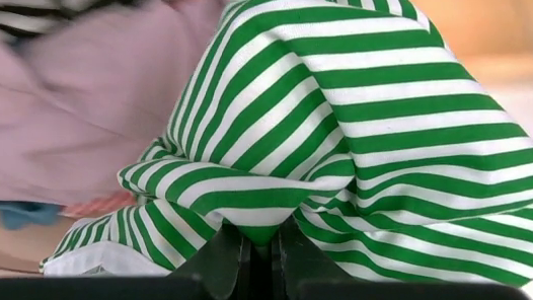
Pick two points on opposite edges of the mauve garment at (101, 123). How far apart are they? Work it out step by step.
True size ≈ 16.7 cm
Edge pixels: (82, 18), (114, 191)
Apparent size = √((114 - 82)² + (191 - 18)²) = 176 px
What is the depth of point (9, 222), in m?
0.371
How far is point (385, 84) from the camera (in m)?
0.108
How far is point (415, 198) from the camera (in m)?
0.116
